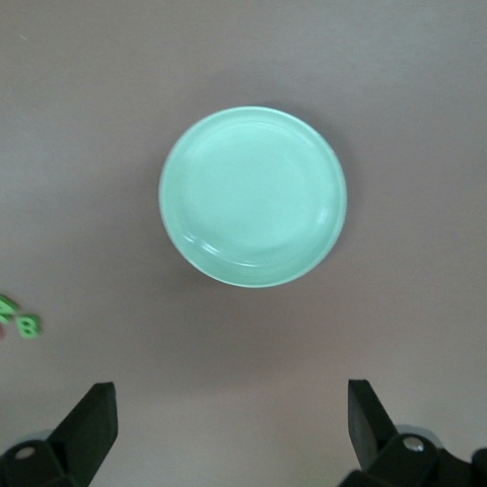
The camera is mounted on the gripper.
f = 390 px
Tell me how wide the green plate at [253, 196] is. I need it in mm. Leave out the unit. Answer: 200
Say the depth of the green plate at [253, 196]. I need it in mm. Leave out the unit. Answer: 441
